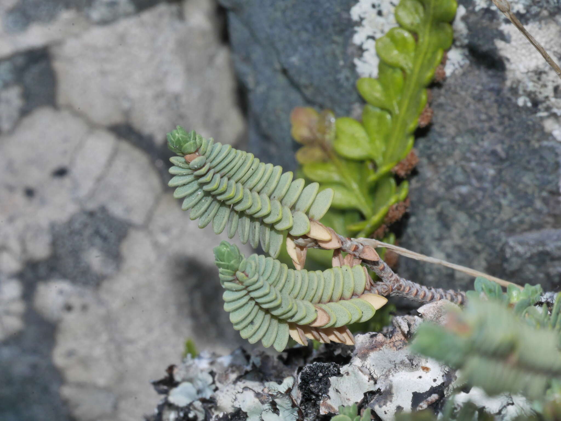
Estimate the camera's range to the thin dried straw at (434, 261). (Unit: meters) 0.128m
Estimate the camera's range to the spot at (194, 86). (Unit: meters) 0.180m
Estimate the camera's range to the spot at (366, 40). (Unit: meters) 0.145m
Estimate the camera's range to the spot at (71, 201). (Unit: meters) 0.173m
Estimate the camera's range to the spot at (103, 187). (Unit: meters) 0.175m
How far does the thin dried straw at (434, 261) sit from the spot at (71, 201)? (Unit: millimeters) 87mm
